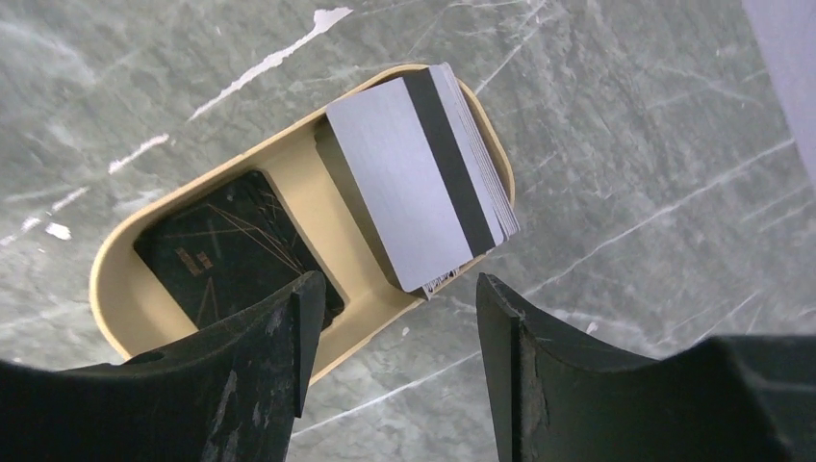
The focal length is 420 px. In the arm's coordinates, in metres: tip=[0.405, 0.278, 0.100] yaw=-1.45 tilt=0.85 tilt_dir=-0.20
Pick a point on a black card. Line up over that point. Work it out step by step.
Black card: pixel (225, 252)
Spot straight below the gripper: (352, 252)
Offset right in the picture ≈ -0.063 m
Offset up in the picture ≈ 0.004 m
Picture right, in the arm's axes = (cos(yaw), sin(yaw)) = (cos(-1.45), sin(-1.45)) = (0.121, -0.993)
Picture up, in the arm's axes = (-sin(yaw), cos(yaw)) = (0.993, 0.121)
Move = offset right * picture right + offset up * picture up = -0.063 * (0.121, -0.993) + 0.004 * (0.993, 0.121) = (-0.004, 0.063) m
New position = tip + move = (0.405, 0.278) + (-0.004, 0.063) = (0.401, 0.341) m
Distance to move = sqrt((-0.004)^2 + 0.063^2) = 0.063 m
Lined up to begin with (within 0.02 m)? 0.063 >= 0.02, so no
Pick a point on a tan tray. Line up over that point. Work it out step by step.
Tan tray: pixel (142, 321)
Spot straight below the gripper: (352, 252)
Offset right in the picture ≈ -0.098 m
Offset up in the picture ≈ -0.027 m
Picture right, in the arm's axes = (cos(yaw), sin(yaw)) = (cos(-1.45), sin(-1.45)) = (0.121, -0.993)
Picture up, in the arm's axes = (-sin(yaw), cos(yaw)) = (0.993, 0.121)
Move = offset right * picture right + offset up * picture up = -0.098 * (0.121, -0.993) + (-0.027) * (0.993, 0.121) = (-0.039, 0.094) m
New position = tip + move = (0.405, 0.278) + (-0.039, 0.094) = (0.366, 0.372) m
Distance to move = sqrt((-0.039)^2 + 0.094^2) = 0.102 m
Lined up to begin with (within 0.02 m)? 0.102 >= 0.02, so no
